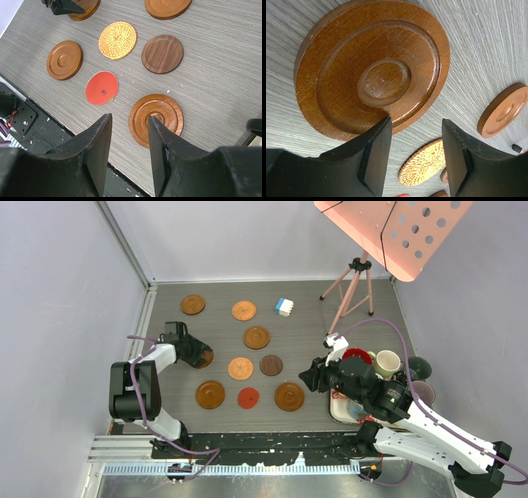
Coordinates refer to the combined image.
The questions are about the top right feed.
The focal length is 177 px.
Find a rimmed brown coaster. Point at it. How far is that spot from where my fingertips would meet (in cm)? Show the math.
Where the fingertips would meet: pixel (415, 120), depth ≈ 14.9 cm
Rimmed brown coaster: pixel (372, 69), depth ≈ 11.4 cm
Ahead = object depth − fingertip depth = 11.4 − 14.9 = -3.5 cm
Right of the fingertips ≈ -2.7 cm
Down from the fingertips ≈ -3.7 cm
Distance = √(ahead² + right² + down²) = √((-3.5)² + (-2.7)² + (-3.7)²) = 5.8 cm
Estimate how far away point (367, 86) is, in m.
0.119
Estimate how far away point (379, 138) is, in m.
0.103
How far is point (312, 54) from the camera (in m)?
0.088
